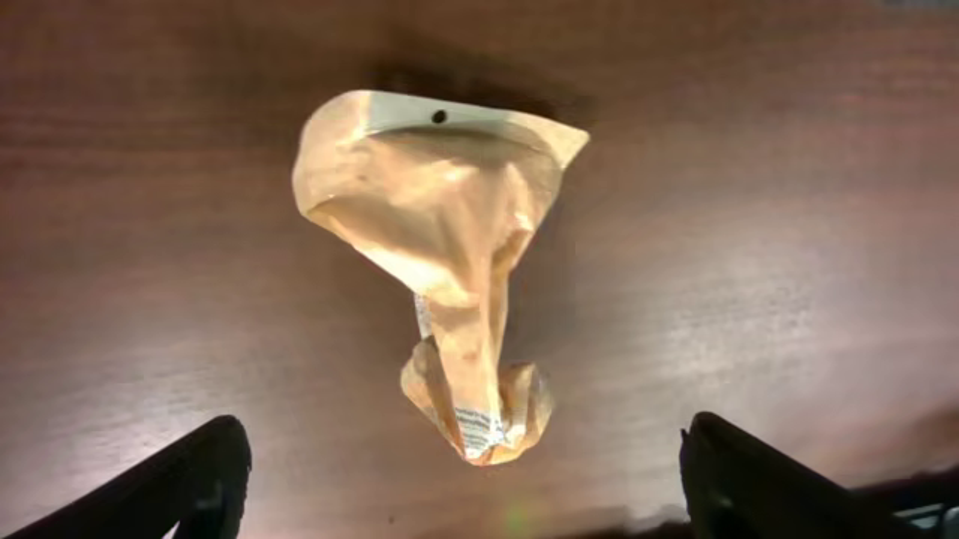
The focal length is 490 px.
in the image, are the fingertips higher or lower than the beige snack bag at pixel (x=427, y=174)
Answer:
lower
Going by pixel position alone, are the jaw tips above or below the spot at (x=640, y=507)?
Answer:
above
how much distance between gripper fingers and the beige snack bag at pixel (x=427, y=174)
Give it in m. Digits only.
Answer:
0.154
